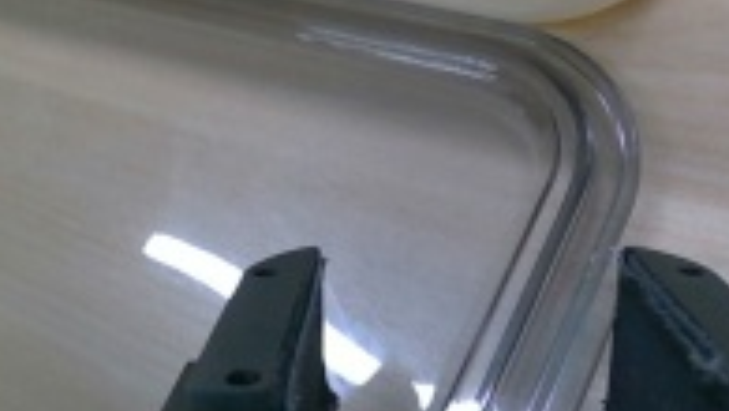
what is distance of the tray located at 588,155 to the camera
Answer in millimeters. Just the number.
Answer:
128
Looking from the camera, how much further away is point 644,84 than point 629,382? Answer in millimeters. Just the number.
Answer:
45
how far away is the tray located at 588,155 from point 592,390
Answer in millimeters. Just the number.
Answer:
39
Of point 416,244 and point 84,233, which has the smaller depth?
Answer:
point 416,244
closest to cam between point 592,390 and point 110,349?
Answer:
point 592,390
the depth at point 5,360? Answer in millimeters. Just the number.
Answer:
139
